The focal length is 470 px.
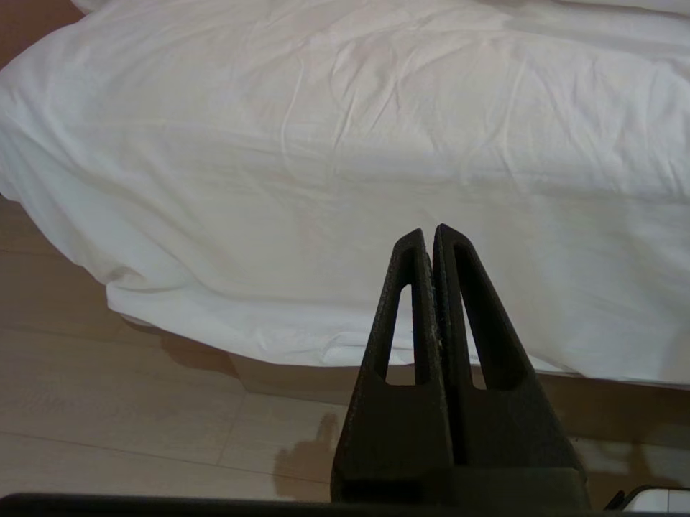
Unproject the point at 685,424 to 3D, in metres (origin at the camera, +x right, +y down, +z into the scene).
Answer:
(0.546, 0.266, 0.696)

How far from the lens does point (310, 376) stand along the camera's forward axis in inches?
30.31

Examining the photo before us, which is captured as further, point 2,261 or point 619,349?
point 2,261

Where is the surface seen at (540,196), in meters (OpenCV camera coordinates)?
(0.159, -0.050, 0.366)

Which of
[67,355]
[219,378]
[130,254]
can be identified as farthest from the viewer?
[67,355]

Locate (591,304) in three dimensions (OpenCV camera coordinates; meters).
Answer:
(0.229, 0.042, 0.414)

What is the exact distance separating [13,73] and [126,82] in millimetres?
128

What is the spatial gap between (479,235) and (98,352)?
0.81 meters

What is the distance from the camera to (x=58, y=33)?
0.54 metres

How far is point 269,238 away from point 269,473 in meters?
0.45

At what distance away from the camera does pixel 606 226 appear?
1.204 feet

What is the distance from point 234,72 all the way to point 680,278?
435 millimetres

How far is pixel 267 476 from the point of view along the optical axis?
0.73 meters

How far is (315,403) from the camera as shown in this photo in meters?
0.80

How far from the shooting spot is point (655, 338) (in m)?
0.42

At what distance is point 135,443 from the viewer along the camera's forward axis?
0.80 metres

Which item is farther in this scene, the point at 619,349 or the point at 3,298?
the point at 3,298

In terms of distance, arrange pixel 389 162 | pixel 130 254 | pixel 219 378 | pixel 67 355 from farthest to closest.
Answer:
1. pixel 67 355
2. pixel 219 378
3. pixel 130 254
4. pixel 389 162

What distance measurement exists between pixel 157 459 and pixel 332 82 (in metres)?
0.67

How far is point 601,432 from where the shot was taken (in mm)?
704

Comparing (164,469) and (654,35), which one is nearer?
(654,35)

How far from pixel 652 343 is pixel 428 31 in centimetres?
37.6

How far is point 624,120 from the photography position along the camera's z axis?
351mm
